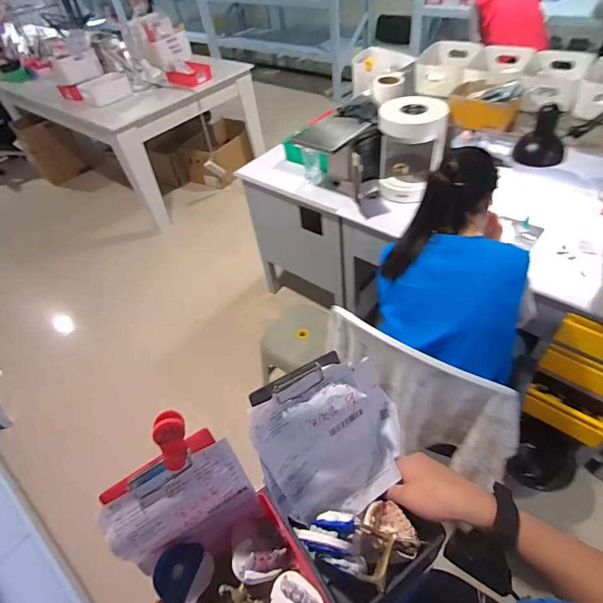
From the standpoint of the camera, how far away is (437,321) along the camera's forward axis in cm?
108.1

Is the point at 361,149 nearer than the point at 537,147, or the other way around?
the point at 537,147

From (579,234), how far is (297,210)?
1.107m

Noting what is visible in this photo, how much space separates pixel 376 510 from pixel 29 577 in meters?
1.163

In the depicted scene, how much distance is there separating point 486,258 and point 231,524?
87.1 centimetres

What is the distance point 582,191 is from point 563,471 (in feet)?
3.441

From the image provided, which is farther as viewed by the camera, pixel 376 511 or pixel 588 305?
pixel 588 305

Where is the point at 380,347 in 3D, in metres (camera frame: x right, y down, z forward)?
(0.196, 0.114, 0.932)

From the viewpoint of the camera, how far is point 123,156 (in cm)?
258.4

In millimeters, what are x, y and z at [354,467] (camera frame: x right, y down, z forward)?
(70, 218, 500)

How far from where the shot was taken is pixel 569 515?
1446 millimetres

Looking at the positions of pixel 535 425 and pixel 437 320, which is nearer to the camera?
pixel 437 320

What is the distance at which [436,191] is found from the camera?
102.9 centimetres

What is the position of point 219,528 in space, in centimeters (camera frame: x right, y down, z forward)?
(-10.3, 28.8, 48.7)

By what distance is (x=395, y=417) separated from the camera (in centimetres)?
53.2

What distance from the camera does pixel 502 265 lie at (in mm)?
997

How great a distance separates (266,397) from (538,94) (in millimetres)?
1671

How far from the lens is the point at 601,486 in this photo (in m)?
1.567

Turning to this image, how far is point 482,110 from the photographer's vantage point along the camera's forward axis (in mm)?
1293

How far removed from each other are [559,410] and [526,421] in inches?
7.55

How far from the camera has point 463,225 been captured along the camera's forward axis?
3.421 ft

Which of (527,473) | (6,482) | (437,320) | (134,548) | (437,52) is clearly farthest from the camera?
(437,52)

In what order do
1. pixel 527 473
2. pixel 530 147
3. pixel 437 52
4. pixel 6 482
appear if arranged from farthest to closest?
pixel 437 52, pixel 6 482, pixel 527 473, pixel 530 147
